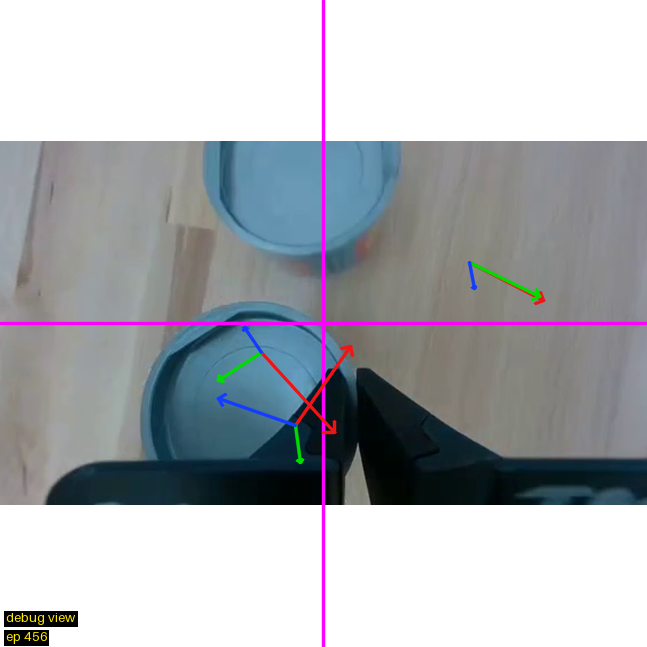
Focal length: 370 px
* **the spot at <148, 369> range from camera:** 0.227 meters
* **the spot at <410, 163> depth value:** 0.215 meters
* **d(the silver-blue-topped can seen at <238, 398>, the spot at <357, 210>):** 0.072 meters
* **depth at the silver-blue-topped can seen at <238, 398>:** 0.115 meters
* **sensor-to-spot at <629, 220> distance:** 0.209 meters
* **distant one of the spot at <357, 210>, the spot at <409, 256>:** the spot at <409, 256>
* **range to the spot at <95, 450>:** 0.229 meters
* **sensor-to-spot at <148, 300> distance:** 0.227 meters
